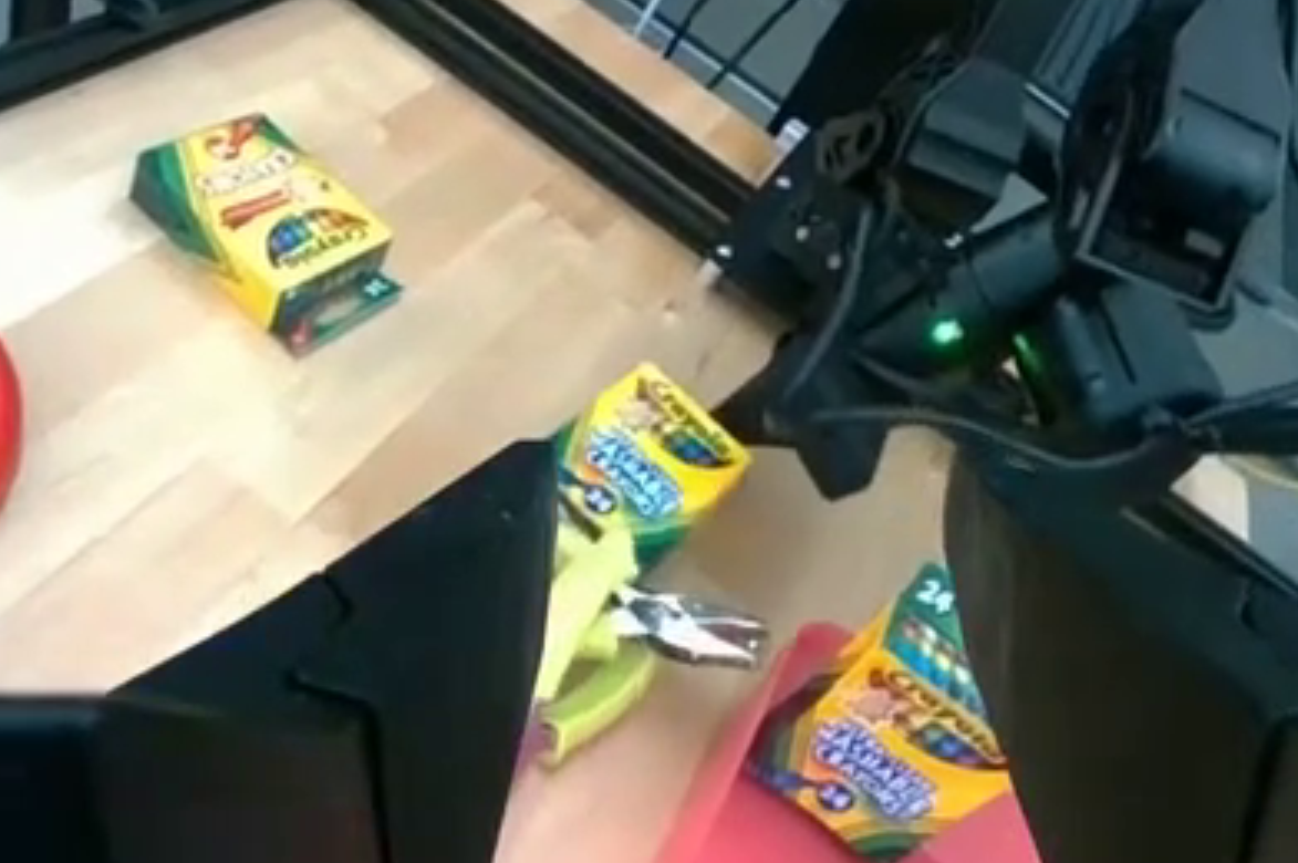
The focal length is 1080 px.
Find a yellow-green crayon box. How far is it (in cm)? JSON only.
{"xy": [878, 745], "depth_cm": 41.1}
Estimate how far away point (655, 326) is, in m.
0.611
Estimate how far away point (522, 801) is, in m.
0.397
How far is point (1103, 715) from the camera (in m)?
0.075
